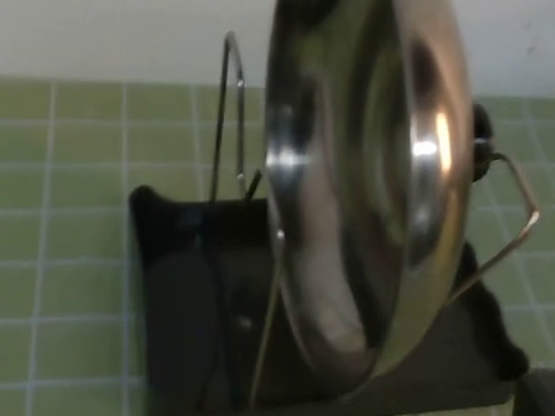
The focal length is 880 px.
The depth of the pot lid located at (368, 154) is forty-four centimetres.
From the lens, the black rack located at (215, 331) is about fifty centimetres away.
In this image, the depth of the spot at pixel (119, 78) is roughly sixty-six centimetres.
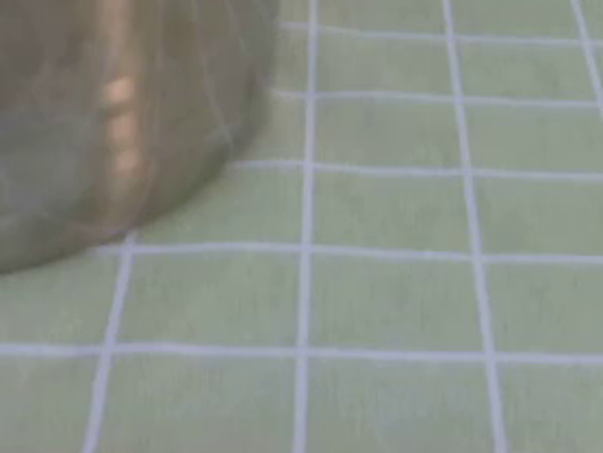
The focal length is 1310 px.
The depth of the spot at pixel (291, 135) is forty-one centimetres.
From the lens, the spot at pixel (480, 267) is about thirty-six centimetres away.
In this image, the depth of the spot at pixel (298, 311) is roughly thirty-five centimetres.
